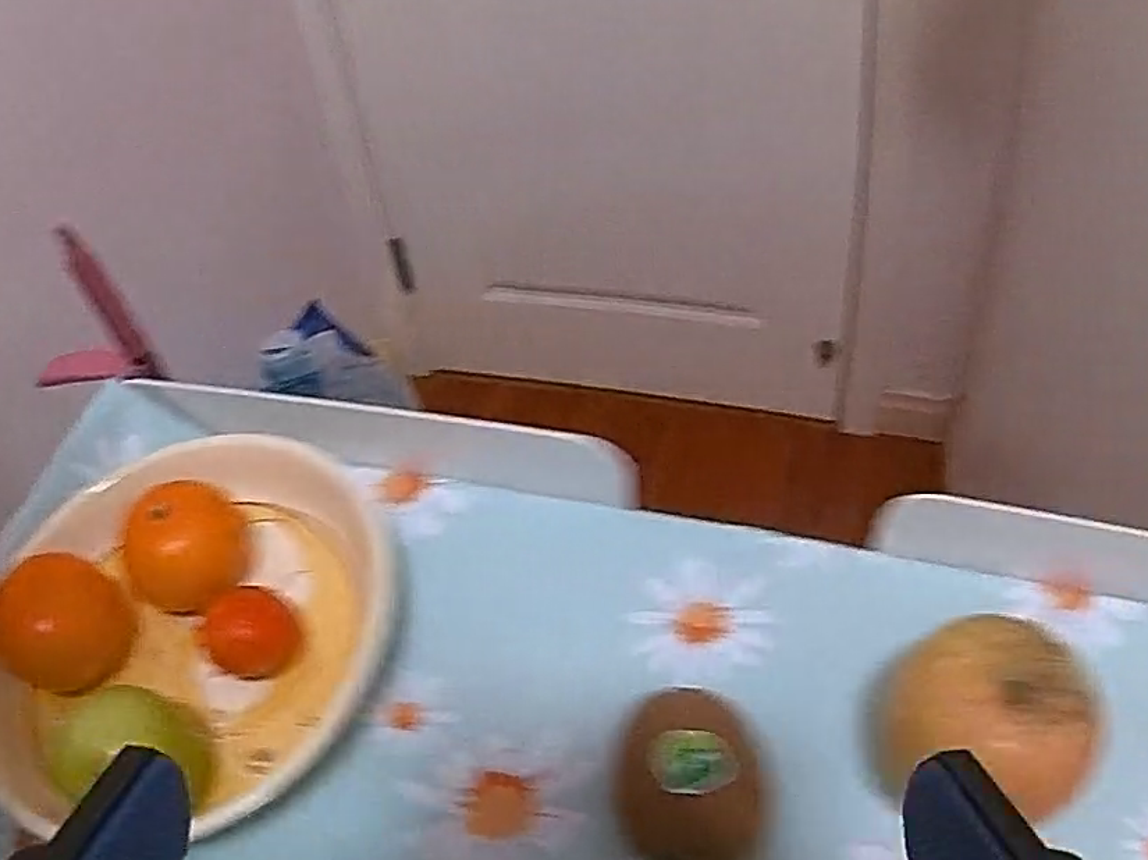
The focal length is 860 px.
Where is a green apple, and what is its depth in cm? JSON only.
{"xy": [100, 721], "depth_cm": 25.6}
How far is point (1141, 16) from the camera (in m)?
0.404
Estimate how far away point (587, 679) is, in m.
0.311
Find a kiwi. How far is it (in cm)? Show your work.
Location: (688, 764)
Opposite edges: (614, 782), (766, 782)
Apparent size = 766 - 614 = 152 px
Actual size ≈ 4.6 cm
Distance from the camera = focal length · actual size / apparent size = 860 · 4.6 / 152 = 26.0 cm
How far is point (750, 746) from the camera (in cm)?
25.2
